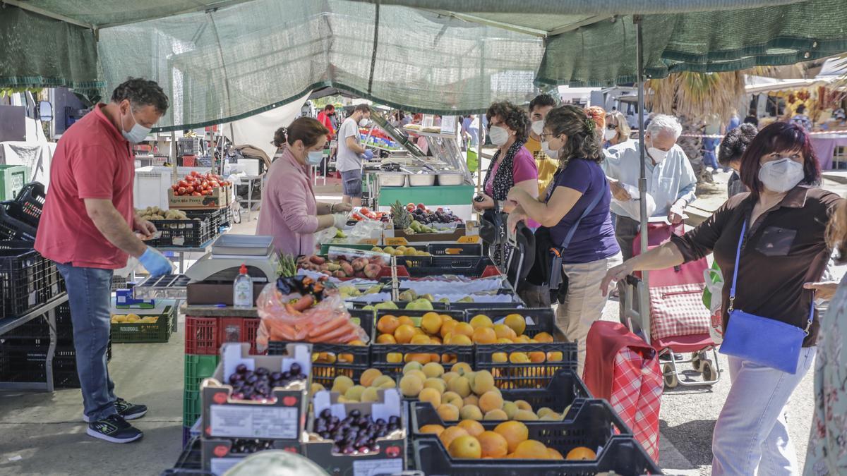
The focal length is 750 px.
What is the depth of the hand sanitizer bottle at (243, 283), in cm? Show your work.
Endpoints: (243, 263), (243, 309)
True span ~ 24.3 cm
Apparent span = 309 - 263 = 46 px
Distance = focal length * true span / apparent span = 750 * 24.3 / 46 = 396.2 cm
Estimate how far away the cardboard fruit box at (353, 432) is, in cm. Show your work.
Endpoints: (301, 447), (407, 447)
True span ~ 28.0 cm
Apparent span = 407 - 301 = 106 px
Distance = focal length * true span / apparent span = 750 * 28.0 / 106 = 198.1 cm
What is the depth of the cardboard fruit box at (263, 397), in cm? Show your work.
Endpoints: (200, 391), (309, 391)
True span ~ 28.3 cm
Apparent span = 309 - 200 = 109 px
Distance = focal length * true span / apparent span = 750 * 28.3 / 109 = 194.7 cm
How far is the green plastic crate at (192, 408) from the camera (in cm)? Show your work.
Endpoints: (190, 390), (190, 427)
True span ~ 21.1 cm
Apparent span = 427 - 390 = 37 px
Distance = focal length * true span / apparent span = 750 * 21.1 / 37 = 427.7 cm
